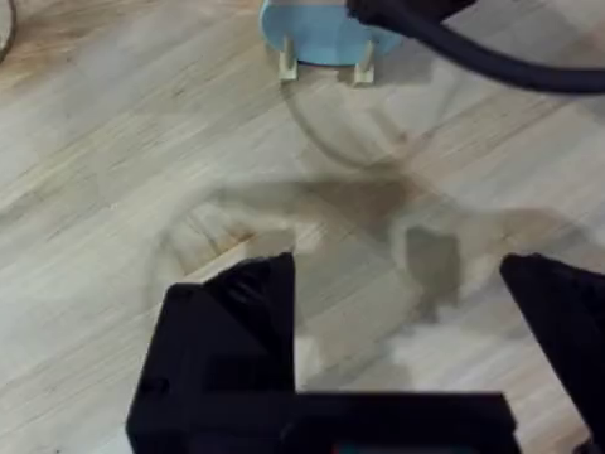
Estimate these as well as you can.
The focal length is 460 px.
How far is the pale blue plate located at (318, 29) located from the spot at (238, 140)? Report lengths in cm.

It's about 11.6cm.

How far is the rack located at (289, 63) located from the spot at (354, 126)? Report lengths in cm.

It's about 8.0cm.

How far is the spot at (235, 30) located from the spot at (347, 237)? Report lengths in cm.

It's about 21.4cm.

How far is the spot at (461, 117) located from the spot at (150, 44)? Report lengths in cm.

It's about 29.1cm.

In this image, is the pale blue plate located at (318, 29) over 26cm away from the camera? Write 1 for yes and 0 for no.

1

Camera distance of the rack located at (289, 63)? Report lengths in cm.

Close to 40.0cm.

